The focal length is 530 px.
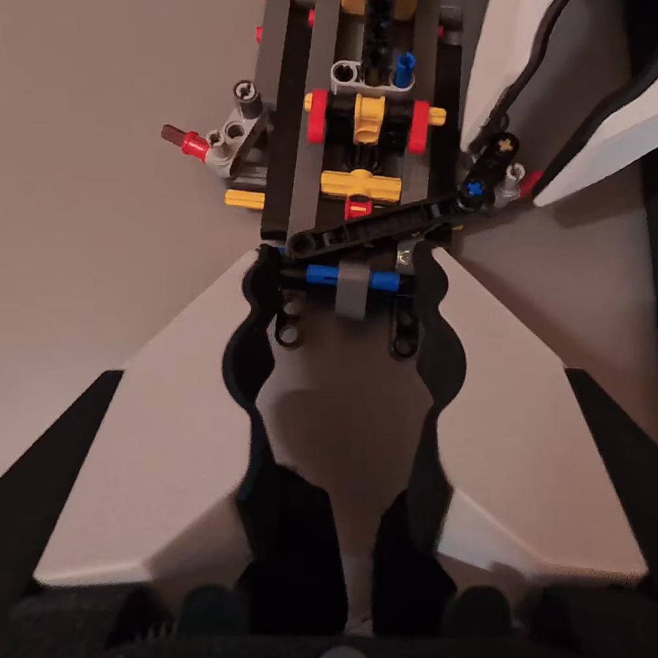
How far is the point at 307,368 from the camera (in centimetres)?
15.8

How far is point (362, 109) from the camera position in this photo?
0.467 feet

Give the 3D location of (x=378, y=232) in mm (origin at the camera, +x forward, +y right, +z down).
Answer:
(143, 14, -27)

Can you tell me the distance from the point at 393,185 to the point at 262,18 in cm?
8.1

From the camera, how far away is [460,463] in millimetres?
76

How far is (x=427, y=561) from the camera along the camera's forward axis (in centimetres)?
14.6

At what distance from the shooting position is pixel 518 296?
15.7cm

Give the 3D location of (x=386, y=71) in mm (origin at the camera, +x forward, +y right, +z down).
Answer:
(146, 17, -73)

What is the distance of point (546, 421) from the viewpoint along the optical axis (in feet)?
0.272

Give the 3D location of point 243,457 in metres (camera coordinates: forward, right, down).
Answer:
(0.078, -0.012, 0.019)

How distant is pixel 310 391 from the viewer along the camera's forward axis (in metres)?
0.156

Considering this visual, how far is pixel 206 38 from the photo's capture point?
0.584ft

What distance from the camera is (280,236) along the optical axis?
15.4cm
